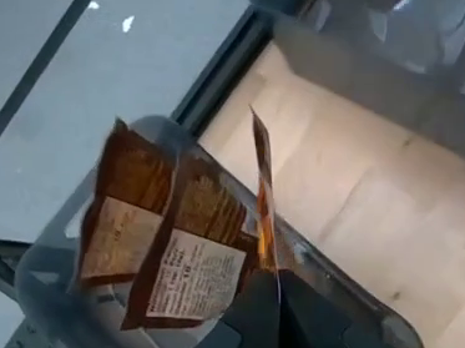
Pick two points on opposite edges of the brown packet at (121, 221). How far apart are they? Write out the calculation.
Actual size ≈ 6.9 cm
Opposite edges: (105, 283), (145, 138)
Size in pixels = √((145 − 105)² + (283 − 138)²) = 150 px
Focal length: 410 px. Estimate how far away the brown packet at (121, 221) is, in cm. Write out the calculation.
Depth = focal length × actual size ÷ size in pixels = 410 × 6.9 ÷ 150 = 18.9 cm
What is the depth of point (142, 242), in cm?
19.1
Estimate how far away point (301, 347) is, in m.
0.073
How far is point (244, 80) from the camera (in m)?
0.295
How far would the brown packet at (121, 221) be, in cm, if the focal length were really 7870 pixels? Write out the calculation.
Depth = focal length × actual size ÷ size in pixels = 7870 × 6.9 ÷ 150 = 362.0 cm
